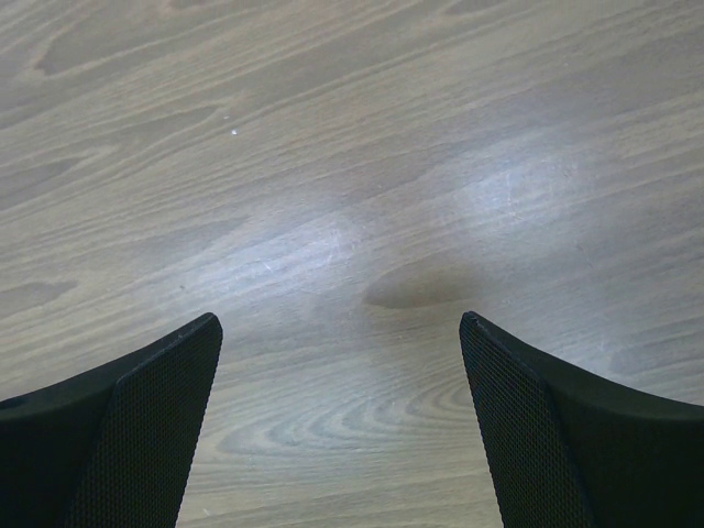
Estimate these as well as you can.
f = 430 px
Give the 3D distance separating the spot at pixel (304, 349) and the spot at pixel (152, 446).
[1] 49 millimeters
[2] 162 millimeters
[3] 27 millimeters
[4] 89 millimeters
2
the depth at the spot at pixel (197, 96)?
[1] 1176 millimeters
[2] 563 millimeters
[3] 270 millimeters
3
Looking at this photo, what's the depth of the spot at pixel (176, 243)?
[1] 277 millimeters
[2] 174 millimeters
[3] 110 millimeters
1
